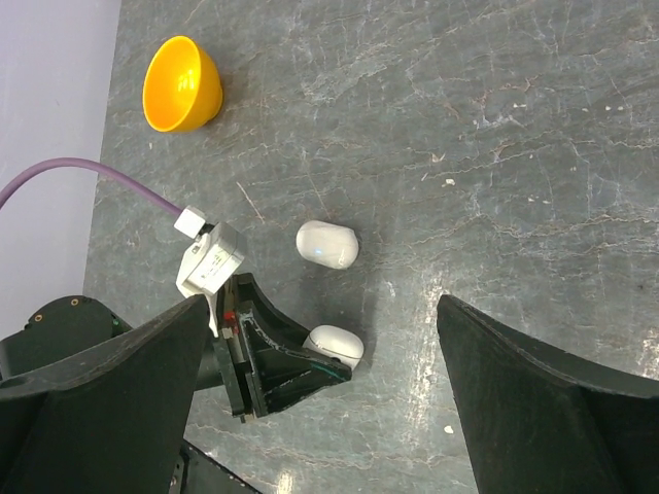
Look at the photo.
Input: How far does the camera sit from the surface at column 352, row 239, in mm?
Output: Around 368 mm
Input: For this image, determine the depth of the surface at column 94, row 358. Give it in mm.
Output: Around 88 mm
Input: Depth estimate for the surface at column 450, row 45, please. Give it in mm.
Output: Around 342 mm
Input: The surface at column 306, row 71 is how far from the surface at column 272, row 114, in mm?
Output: Around 61 mm
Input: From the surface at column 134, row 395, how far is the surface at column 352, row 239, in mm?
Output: Around 288 mm
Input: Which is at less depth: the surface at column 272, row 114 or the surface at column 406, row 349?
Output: The surface at column 406, row 349
